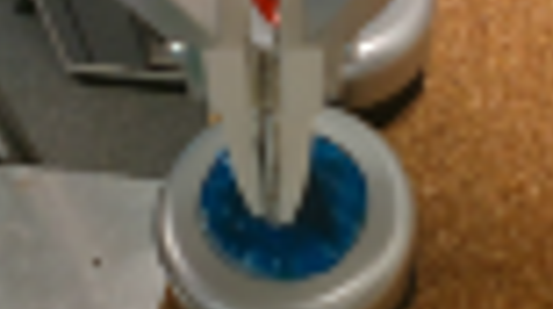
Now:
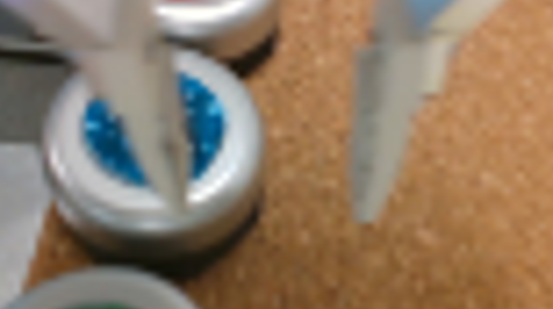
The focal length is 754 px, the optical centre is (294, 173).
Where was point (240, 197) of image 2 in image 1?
[392, 282]
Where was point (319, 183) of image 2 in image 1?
[485, 253]
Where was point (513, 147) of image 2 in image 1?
out of view
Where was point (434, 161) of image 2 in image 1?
out of view
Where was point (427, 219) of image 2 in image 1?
out of view
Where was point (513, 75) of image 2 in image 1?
out of view
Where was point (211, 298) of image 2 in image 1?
out of view
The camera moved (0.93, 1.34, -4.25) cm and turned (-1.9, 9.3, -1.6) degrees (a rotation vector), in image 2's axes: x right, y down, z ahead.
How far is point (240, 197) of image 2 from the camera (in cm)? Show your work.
Match in image 1: (392, 282)
Lens distortion: small
Without the rotation = (392, 282) rotated by (1.9, -9.3, 1.6) degrees = (266, 257)
Disparity in y = 257 − 197 = 60 px
Pixels from centre = 257 − 173 = 84 px
Depth = (focal length × move down − pixels from centre × move ahead) / disparity = (754 × 1.34 − 84 × (-4.25)) / 60 = (1010.36 − (-357)) / 60 = 1367.36 / 60 = 22.8 cm
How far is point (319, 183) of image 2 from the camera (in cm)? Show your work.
Match in image 1: (485, 253)
Lens distortion: small
Without the rotation = (485, 253) rotated by (1.9, -9.3, 1.6) degrees = (357, 229)
Disparity in y = 229 − 183 = 46 px
Pixels from centre = 229 − 173 = 56 px
Depth = (focal length × move down − pixels from centre × move ahead) / disparity = (754 × 1.34 − 56 × (-4.25)) / 46 = (1010.36 − (-238)) / 46 = 1248.36 / 46 = 27.1 cm
